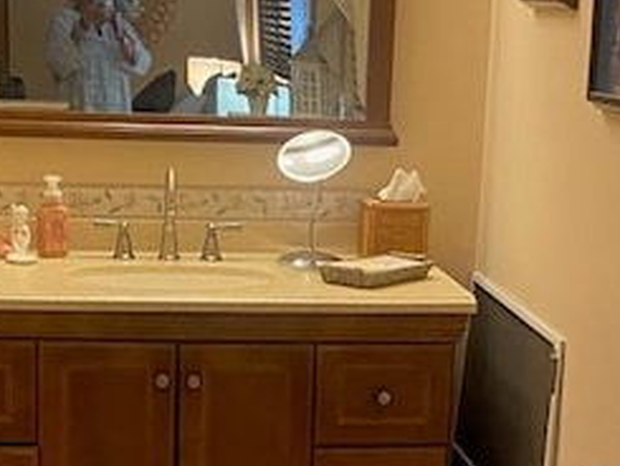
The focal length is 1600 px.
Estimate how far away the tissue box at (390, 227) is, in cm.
376.0
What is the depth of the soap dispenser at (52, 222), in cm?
373.6
